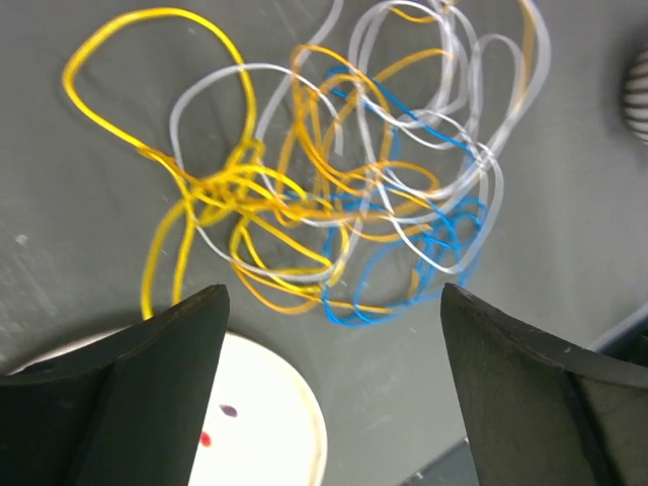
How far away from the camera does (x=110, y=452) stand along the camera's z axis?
7.4cm

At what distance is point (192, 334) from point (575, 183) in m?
0.336

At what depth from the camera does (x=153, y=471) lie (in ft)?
0.297

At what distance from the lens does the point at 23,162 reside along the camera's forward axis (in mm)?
170

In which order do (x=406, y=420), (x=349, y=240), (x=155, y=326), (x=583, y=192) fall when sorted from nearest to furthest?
(x=155, y=326) < (x=349, y=240) < (x=406, y=420) < (x=583, y=192)

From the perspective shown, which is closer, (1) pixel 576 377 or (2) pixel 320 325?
(1) pixel 576 377

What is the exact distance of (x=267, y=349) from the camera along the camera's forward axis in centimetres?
22.6

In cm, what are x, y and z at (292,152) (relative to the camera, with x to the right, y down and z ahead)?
(-2.1, -5.1, 22.0)

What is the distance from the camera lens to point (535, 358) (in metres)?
0.079

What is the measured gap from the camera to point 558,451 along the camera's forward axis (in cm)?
7.1

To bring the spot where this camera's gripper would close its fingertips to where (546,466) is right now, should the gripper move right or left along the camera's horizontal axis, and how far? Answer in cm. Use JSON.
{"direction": "right", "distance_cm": 4.1}

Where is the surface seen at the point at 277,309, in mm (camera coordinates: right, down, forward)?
(-31, 39, 238)

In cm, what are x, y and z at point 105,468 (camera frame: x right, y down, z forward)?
(-4.2, 4.2, 7.4)

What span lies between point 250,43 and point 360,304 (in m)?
0.167

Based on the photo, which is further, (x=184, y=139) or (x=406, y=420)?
(x=406, y=420)

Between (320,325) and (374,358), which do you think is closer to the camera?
(320,325)

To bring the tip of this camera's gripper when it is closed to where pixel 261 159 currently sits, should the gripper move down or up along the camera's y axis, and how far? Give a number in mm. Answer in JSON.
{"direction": "up", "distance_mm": 65}

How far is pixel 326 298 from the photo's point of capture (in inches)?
9.80

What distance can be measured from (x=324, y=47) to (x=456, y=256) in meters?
0.168

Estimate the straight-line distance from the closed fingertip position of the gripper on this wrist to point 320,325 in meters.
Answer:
0.110

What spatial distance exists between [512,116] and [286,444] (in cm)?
27.4

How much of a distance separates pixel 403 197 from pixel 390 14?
0.354 ft

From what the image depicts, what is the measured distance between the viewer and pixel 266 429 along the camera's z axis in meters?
0.243

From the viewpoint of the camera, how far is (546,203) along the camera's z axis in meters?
0.319

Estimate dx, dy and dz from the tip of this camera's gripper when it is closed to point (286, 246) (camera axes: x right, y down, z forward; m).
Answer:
(-0.026, -0.017, 0.082)

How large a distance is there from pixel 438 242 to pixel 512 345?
0.194 metres

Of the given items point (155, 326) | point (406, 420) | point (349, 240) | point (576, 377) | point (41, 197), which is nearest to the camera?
point (576, 377)
